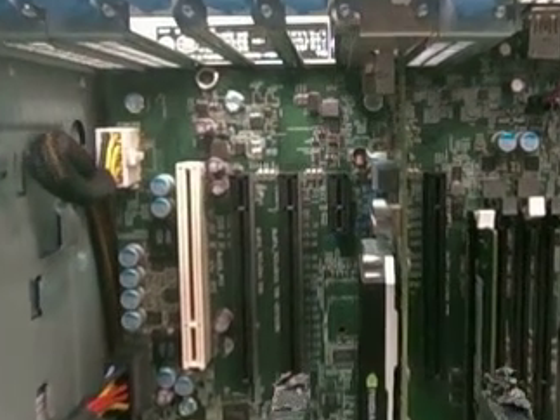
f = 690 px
> the camera and the gpu at (377, 372) more than 100 mm apart? Return JSON.
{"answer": true}
> The spot at (7, 49) — depth? Report lengths in mm. Return JSON.
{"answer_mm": 209}
> Need depth of the motherboard at (505, 190) from the camera. Report lengths in mm. Return JSON.
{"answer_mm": 283}
> What's the depth to the spot at (97, 394)? Report lengths in mm. Return JSON.
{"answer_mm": 271}
> Tell me how far into the scene the spot at (423, 89) sits, measured from the camera. Report lengths in mm. Return JSON.
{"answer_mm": 284}
> The gpu at (377, 372) is how far from the motherboard at (505, 190)? Report lengths in mm. Return JSON.
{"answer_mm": 105}
> Tell me the distance between the spot at (97, 394) and the spot at (148, 131). Report lengths in mm. Return JSON.
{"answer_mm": 107}
